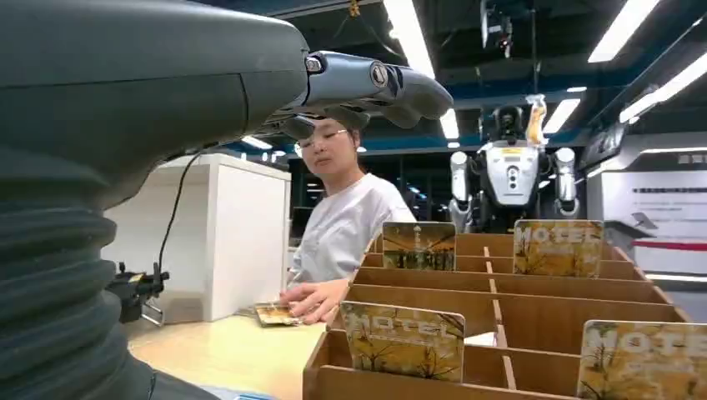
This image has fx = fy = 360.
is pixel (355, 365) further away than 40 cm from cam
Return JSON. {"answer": false}
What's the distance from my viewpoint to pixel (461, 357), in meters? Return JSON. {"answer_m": 0.165}
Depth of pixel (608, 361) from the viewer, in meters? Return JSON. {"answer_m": 0.152}
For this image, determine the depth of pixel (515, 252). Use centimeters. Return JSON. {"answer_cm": 26.1}
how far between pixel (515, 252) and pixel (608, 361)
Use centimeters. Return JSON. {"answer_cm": 11.4}
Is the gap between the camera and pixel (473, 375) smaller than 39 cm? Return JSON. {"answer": true}
